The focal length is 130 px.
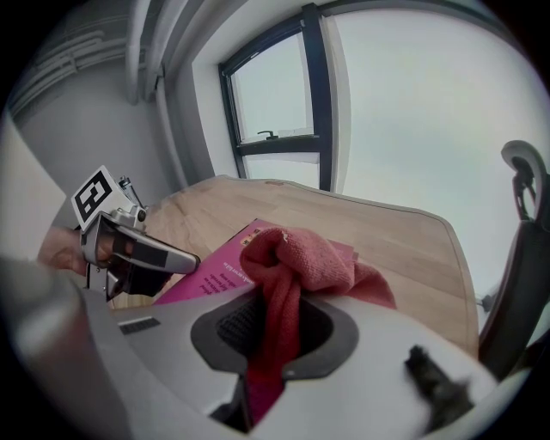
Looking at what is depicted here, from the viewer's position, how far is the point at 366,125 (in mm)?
518

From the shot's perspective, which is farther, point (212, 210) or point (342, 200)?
point (212, 210)

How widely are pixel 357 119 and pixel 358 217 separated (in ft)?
2.06

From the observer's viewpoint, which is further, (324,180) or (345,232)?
(324,180)

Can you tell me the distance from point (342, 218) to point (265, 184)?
41.1 cm

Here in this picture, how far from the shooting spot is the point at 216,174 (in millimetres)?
1119

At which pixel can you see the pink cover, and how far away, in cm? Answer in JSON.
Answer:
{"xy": [216, 276], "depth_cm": 13.3}

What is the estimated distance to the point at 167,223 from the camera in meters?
0.42

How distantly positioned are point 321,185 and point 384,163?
15.26 inches

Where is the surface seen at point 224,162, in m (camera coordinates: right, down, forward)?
(-0.502, -0.544, 1.150)

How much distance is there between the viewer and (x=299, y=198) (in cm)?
42.6

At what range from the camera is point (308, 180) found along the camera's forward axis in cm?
92.6

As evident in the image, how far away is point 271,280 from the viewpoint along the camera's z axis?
86 mm

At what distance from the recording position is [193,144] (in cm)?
114.1

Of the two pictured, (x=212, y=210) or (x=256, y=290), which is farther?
(x=212, y=210)

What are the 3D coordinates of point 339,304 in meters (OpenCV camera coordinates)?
(0.037, 0.050, 0.063)

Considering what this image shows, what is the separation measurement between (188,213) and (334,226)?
518mm

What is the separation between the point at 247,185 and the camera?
0.64 meters
